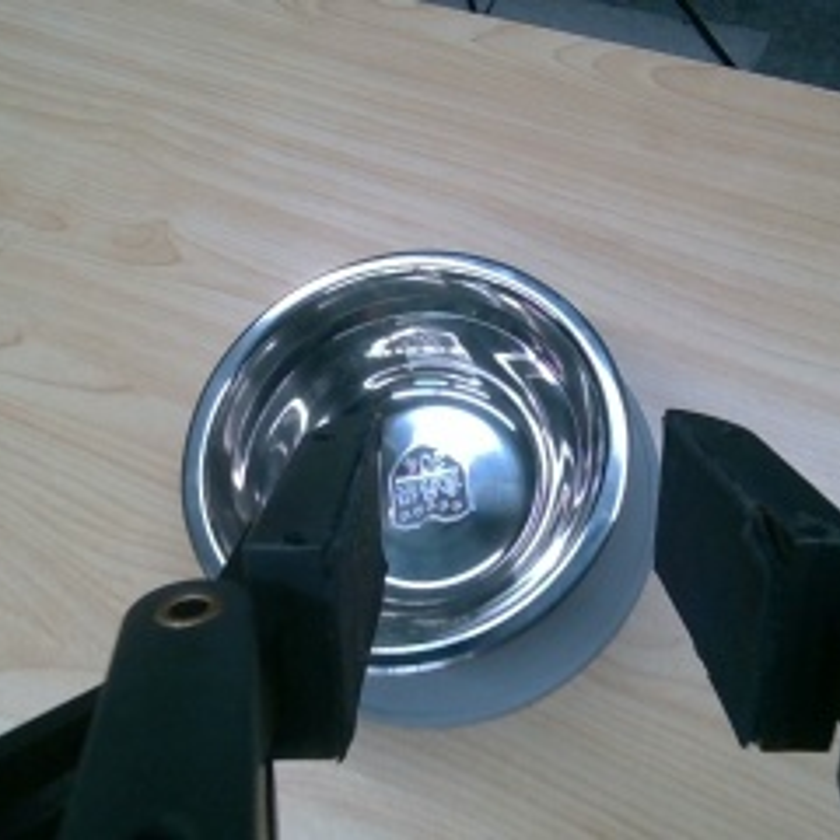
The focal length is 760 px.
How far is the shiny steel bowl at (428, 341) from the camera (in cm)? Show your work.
True size ≈ 15.3 cm
Edges: (256, 323), (610, 631)
Size in the image = √((610 − 256)² + (631 − 323)²) = 469 px
Distance = focal length × true size / size in the image = 760 × 15.3 / 469 = 24.8 cm
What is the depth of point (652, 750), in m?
0.230
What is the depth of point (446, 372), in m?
0.273
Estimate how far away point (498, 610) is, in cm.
21.1
